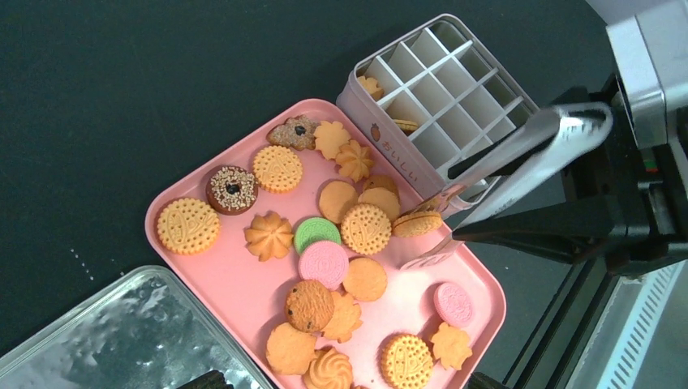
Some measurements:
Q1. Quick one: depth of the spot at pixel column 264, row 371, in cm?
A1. 27.1

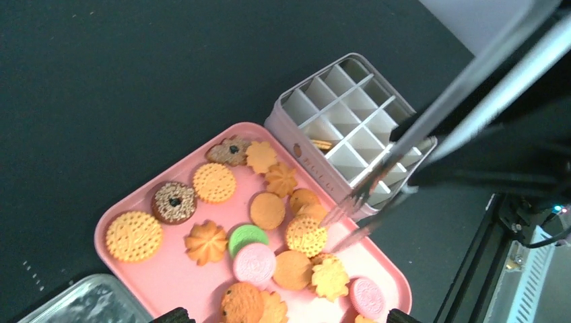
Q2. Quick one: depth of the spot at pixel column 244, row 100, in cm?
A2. 39.3

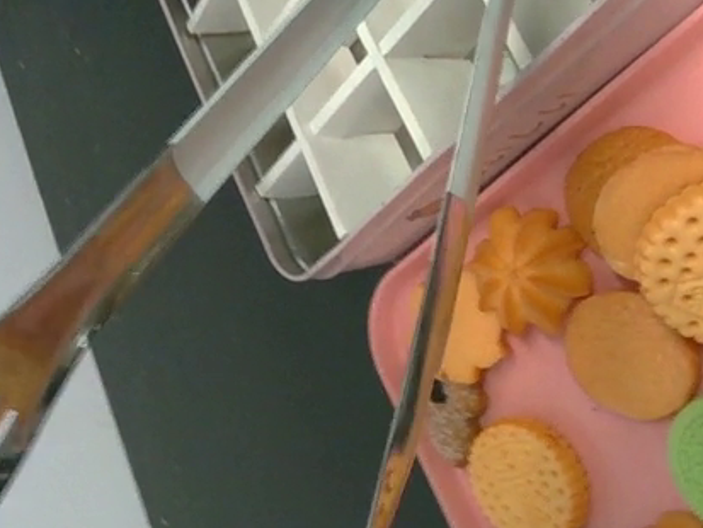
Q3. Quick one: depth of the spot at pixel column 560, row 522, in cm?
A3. 26.1

